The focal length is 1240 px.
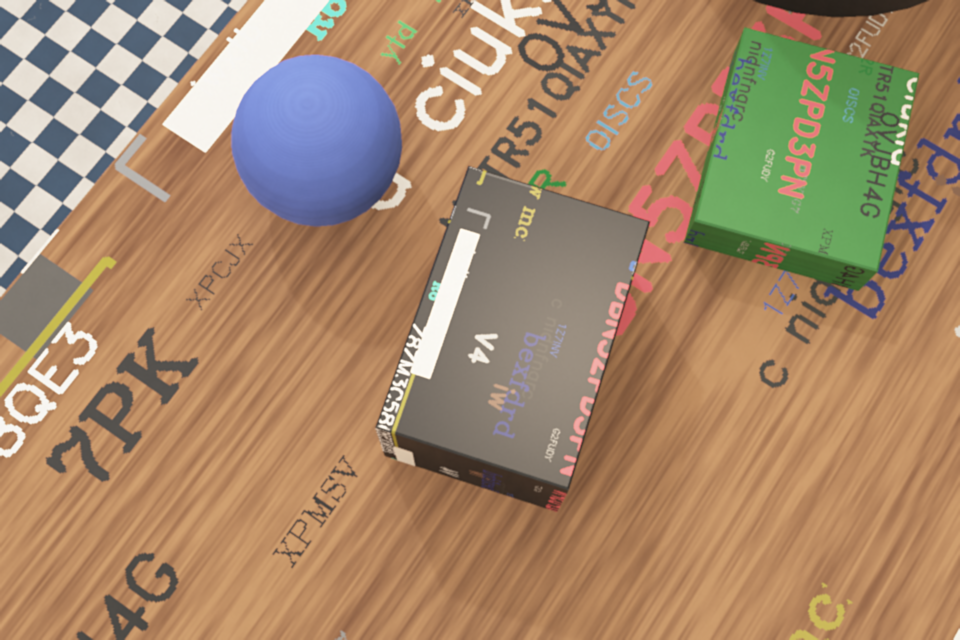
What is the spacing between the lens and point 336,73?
46.4 centimetres

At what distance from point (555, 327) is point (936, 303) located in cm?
17.3

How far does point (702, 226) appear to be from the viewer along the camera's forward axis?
49.1cm

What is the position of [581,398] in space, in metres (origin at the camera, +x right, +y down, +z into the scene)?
(0.036, 0.028, 0.435)

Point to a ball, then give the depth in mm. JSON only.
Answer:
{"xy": [316, 140], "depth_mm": 454}

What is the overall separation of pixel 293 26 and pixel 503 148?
10.8 centimetres

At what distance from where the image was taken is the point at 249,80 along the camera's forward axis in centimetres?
53.1

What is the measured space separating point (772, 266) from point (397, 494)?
17.9 centimetres

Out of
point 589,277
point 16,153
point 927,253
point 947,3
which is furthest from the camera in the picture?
point 16,153

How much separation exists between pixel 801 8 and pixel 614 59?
85mm

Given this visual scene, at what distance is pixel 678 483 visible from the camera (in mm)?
484

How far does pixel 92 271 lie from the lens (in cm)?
50.5

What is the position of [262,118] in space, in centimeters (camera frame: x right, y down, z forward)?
(-8.1, -7.5, 45.8)

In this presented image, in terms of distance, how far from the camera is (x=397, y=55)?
21.09 inches

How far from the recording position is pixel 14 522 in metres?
0.48

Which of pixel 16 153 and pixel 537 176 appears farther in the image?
pixel 16 153

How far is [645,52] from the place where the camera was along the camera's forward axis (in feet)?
1.76

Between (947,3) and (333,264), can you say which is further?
(947,3)
